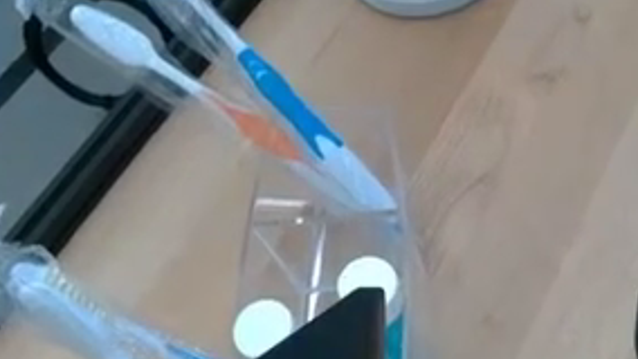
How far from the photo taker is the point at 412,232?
382mm

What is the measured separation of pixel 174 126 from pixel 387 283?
0.233 metres

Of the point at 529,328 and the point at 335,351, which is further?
the point at 529,328

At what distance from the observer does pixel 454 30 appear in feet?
1.449

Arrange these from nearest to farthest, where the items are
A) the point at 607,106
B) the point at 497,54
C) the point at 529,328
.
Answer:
the point at 529,328, the point at 607,106, the point at 497,54

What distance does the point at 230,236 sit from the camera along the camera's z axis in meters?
0.411

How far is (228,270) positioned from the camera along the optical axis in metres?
0.402

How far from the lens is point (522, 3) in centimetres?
43.9

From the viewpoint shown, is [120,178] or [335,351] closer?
[335,351]

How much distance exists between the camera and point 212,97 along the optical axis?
0.308 meters

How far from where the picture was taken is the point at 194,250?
16.27 inches

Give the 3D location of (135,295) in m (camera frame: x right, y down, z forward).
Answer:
(-0.095, 0.062, 0.409)

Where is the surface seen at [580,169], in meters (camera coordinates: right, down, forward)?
(0.140, -0.005, 0.373)

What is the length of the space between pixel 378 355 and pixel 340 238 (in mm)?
296

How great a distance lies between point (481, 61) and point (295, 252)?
0.157m

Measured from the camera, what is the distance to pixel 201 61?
47.6 cm

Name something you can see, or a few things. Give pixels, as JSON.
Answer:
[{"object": "clear cup", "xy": [315, 279]}]

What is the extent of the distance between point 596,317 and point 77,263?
282 mm
